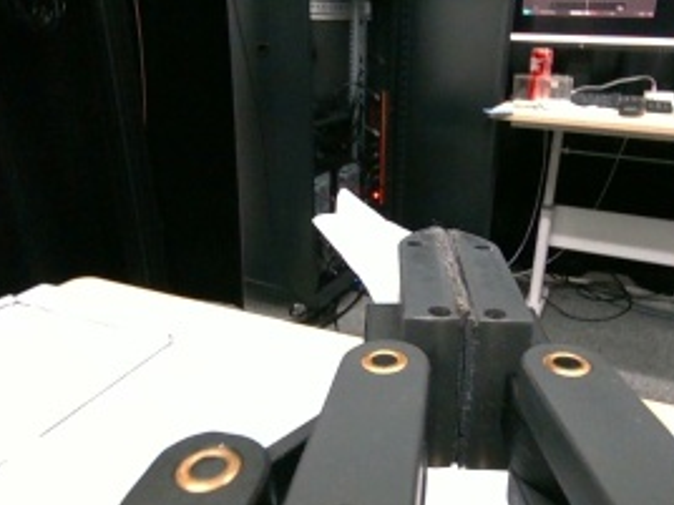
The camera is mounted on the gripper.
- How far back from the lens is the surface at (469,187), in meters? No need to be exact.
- 1.70m
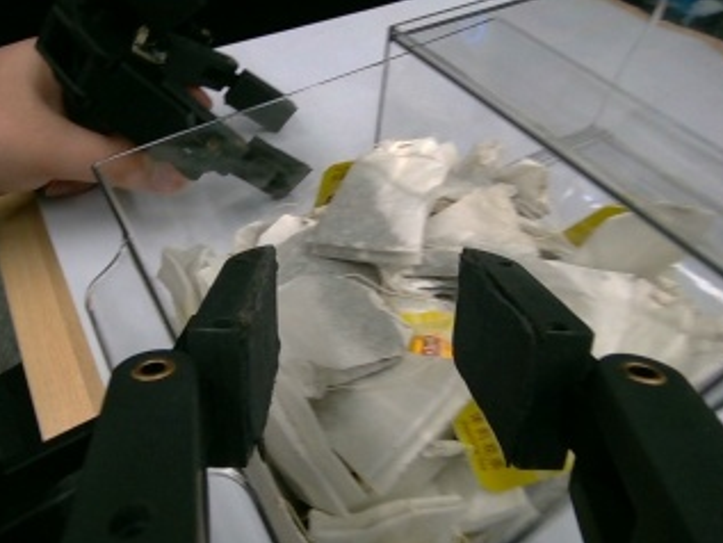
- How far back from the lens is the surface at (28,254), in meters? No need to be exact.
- 0.23m
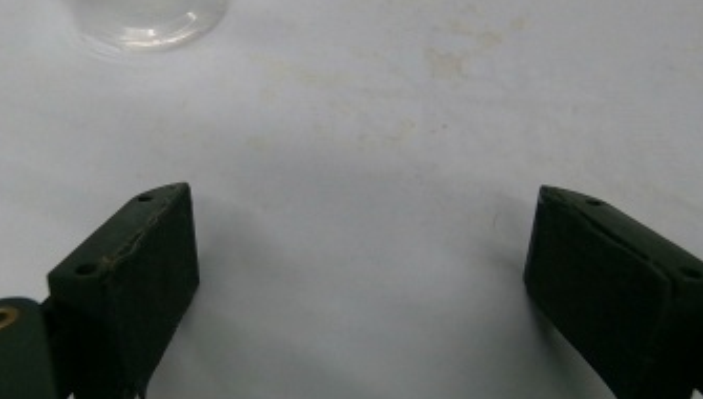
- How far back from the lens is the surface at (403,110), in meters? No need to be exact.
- 0.13m
